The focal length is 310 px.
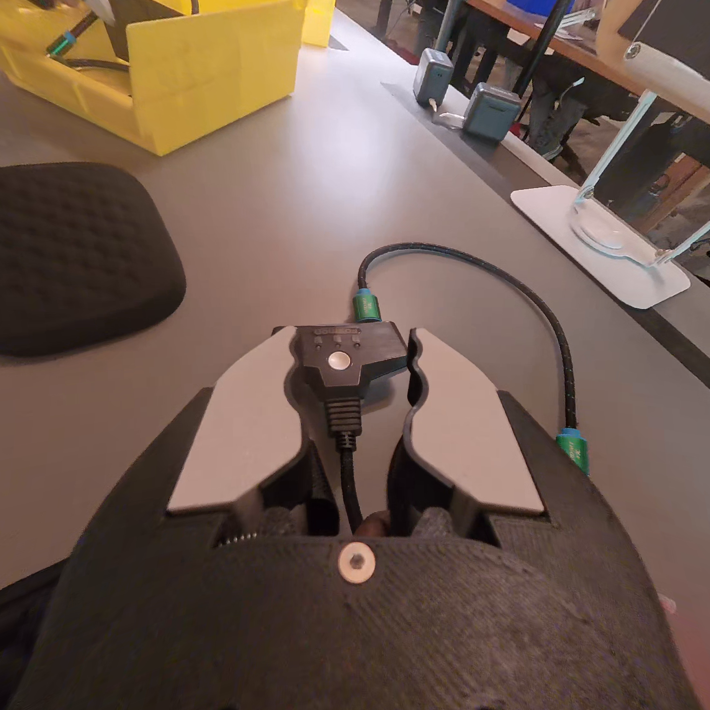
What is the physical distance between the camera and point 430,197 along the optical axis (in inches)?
15.25

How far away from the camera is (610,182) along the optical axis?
5.399ft

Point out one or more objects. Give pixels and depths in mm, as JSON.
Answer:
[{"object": "green plug", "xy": [366, 307], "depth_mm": 234}, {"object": "black HDMI switch", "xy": [349, 354], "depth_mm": 195}, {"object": "bin", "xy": [211, 62], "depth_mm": 306}, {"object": "black padded cushion", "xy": [68, 253], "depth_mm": 210}, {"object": "grey table", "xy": [307, 189], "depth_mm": 341}]

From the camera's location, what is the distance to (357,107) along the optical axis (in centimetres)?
48.5

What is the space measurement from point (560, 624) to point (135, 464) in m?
0.084

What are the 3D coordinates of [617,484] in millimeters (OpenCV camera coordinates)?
(194, 95, 228)

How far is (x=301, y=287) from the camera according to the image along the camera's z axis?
0.264m

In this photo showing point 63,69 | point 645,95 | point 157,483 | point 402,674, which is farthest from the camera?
point 645,95

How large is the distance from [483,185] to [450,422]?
1.527ft

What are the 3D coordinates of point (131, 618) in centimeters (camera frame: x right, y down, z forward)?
(-3.2, 3.7, 4.4)

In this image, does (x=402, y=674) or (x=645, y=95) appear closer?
(x=402, y=674)

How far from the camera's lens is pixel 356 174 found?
0.379 meters

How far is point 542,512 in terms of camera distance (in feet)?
0.203

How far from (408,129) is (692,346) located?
0.474m

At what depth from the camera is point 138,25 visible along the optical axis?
0.237 meters

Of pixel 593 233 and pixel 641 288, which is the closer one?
pixel 641 288

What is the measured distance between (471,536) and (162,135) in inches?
16.45

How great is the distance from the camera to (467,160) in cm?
46.7
